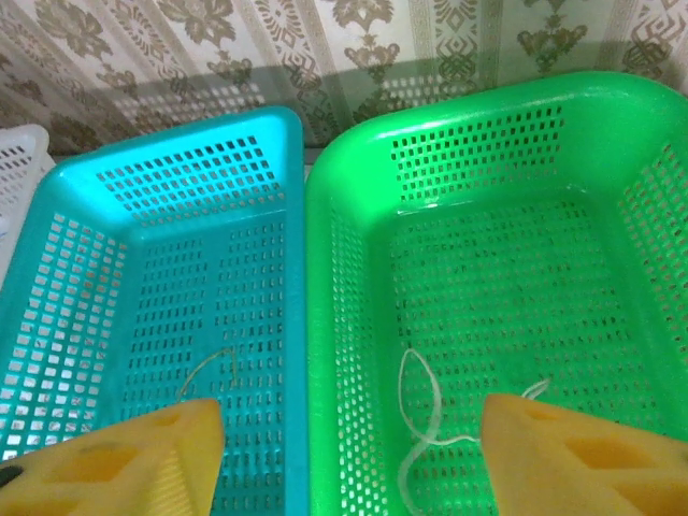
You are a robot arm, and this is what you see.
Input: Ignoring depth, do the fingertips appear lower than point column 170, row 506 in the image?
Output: no
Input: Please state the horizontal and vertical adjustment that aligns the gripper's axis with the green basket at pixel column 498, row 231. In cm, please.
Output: 13.1 cm right / 6.1 cm down
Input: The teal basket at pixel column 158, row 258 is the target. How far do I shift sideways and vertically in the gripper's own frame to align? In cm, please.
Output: 20.0 cm left / 11.8 cm down
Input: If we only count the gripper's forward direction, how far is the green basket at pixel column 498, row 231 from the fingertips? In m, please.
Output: around 0.267 m
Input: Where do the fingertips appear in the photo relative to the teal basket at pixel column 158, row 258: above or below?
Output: below
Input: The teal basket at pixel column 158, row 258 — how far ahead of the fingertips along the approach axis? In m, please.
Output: around 0.337 m
